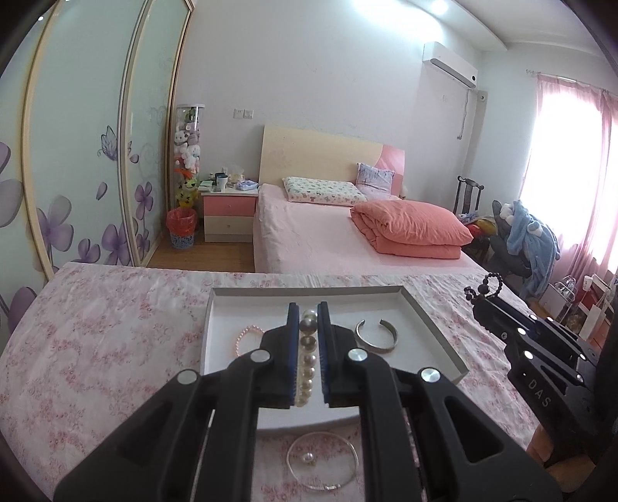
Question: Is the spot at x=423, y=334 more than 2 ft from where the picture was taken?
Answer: no

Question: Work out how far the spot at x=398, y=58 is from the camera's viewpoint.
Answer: 5.7 ft

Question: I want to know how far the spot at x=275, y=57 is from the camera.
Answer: 5.2 ft

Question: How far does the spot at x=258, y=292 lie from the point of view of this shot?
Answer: 1.1 ft

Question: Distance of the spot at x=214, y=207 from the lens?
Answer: 5.9 ft

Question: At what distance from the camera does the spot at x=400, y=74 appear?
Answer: 6.0 ft

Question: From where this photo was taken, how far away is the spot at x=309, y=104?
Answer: 6.1 ft

